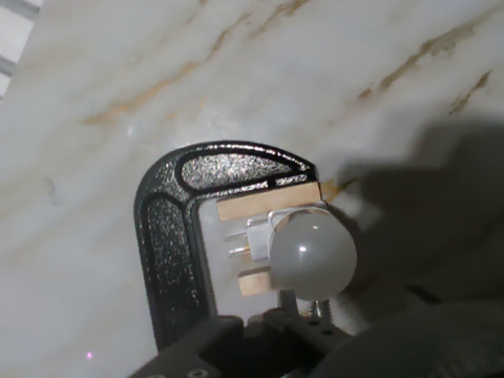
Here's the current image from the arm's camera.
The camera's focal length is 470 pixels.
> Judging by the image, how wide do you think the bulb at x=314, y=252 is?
About 0.046 m.
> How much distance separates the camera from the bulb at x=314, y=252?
The depth is 0.255 m.
